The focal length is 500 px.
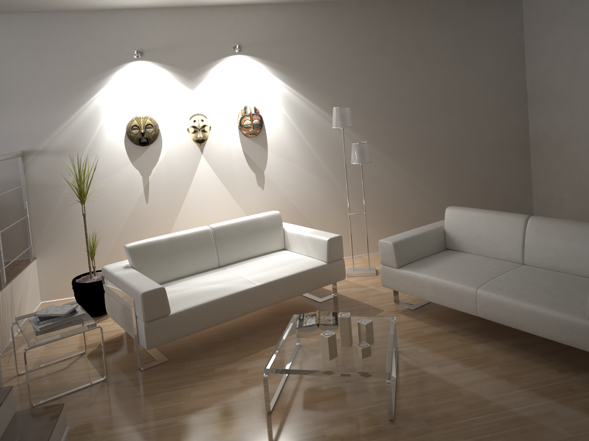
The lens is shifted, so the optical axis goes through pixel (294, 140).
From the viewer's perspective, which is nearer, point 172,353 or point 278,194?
point 172,353

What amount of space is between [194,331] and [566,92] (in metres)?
4.40

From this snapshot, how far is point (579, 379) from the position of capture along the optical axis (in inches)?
114

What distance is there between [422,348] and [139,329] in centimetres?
191

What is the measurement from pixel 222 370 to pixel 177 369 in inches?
12.6

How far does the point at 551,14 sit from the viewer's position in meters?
5.42

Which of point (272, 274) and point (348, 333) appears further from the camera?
point (272, 274)

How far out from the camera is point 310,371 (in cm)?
276

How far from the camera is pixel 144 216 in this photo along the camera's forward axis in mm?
5087

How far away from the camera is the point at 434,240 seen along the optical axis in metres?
4.21

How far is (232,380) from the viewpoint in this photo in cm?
319

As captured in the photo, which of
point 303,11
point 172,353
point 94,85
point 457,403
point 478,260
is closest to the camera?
point 457,403

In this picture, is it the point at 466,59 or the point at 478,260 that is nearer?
the point at 478,260

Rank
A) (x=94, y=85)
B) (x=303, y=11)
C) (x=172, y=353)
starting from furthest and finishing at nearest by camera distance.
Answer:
(x=303, y=11)
(x=94, y=85)
(x=172, y=353)

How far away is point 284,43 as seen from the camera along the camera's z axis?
530cm

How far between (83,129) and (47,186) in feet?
2.12

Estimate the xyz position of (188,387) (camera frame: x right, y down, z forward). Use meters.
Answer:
(-0.67, 1.55, 3.16)

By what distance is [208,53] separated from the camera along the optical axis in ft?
16.9

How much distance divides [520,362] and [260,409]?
64.2 inches

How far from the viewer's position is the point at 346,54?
5449mm

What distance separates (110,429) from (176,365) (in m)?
0.69

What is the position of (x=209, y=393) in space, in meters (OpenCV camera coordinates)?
(-0.52, 1.55, 3.06)

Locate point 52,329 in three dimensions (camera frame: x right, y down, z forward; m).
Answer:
(-1.54, 1.21, 3.20)
